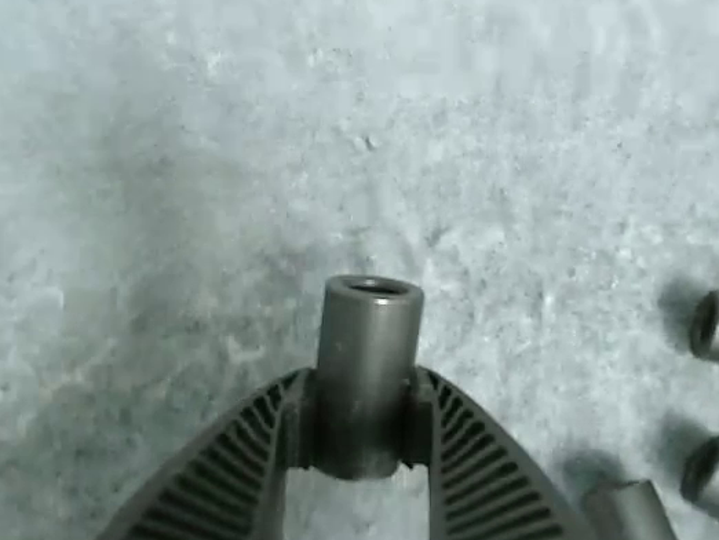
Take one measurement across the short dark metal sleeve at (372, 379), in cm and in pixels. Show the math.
Real size ~ 1.7 cm
Opposite edges: (315, 372), (408, 384)
Apparent size = sqrt((408 - 315)**2 + (384 - 372)**2) = 94 px
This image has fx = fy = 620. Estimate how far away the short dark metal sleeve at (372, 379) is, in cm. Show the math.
Depth = focal length * real size / apparent size = 620 * 1.7 / 94 = 11.2 cm
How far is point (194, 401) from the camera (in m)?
0.164
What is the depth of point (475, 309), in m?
0.167
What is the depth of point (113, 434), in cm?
16.3
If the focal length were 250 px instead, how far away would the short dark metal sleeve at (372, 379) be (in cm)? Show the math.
Depth = focal length * real size / apparent size = 250 * 1.7 / 94 = 4.5 cm
